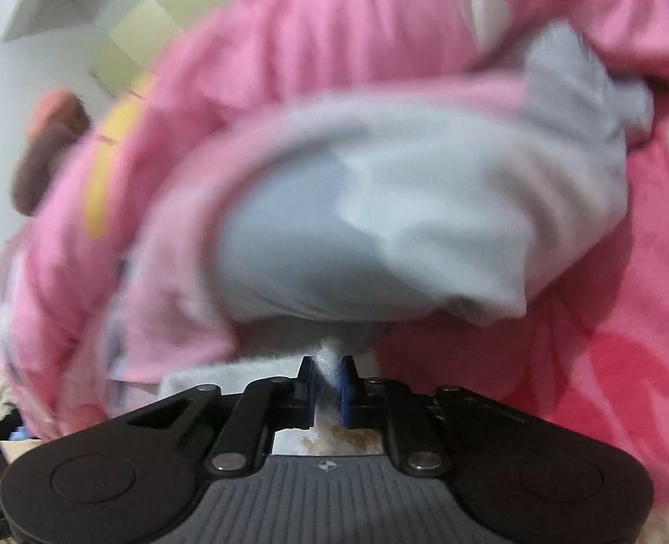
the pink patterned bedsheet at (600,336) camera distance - 11.4 centimeters
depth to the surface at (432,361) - 16.4 centimeters
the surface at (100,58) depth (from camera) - 145.4 centimeters
